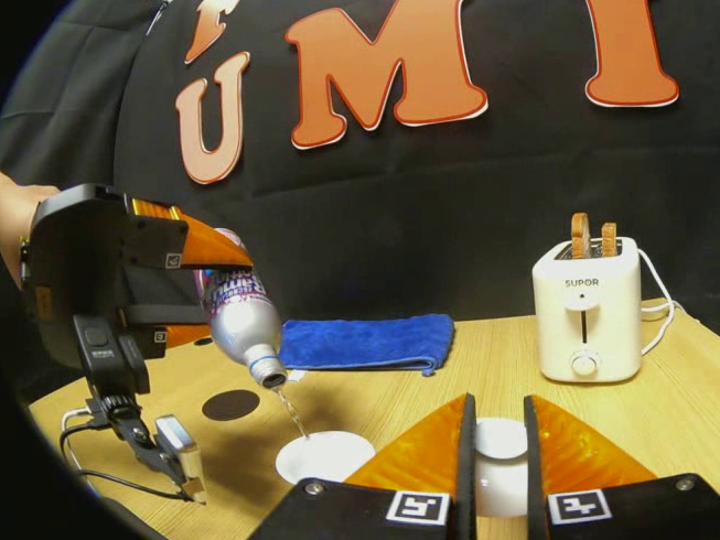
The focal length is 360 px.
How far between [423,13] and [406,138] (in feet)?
0.83

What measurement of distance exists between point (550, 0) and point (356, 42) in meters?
0.34

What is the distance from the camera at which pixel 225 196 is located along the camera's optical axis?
74.0cm

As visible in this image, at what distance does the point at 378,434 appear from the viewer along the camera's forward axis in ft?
1.11

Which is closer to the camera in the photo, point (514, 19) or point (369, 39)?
point (514, 19)

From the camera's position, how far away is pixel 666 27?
0.25 meters

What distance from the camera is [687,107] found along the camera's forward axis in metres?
0.29

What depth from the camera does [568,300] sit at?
0.30 meters

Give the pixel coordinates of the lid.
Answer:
[500, 466]

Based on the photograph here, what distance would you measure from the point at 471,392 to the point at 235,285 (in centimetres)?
28.8

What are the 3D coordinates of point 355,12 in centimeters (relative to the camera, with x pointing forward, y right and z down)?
(48.5, -6.6, -51.3)

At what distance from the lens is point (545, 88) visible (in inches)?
15.84

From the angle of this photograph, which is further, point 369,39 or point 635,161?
point 369,39

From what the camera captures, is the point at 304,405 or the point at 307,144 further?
the point at 307,144

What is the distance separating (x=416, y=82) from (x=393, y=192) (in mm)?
211

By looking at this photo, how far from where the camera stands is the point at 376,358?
503 millimetres

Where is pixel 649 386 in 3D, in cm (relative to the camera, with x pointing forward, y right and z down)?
(25.6, 28.3, 15.1)

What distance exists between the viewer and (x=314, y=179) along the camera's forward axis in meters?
0.63
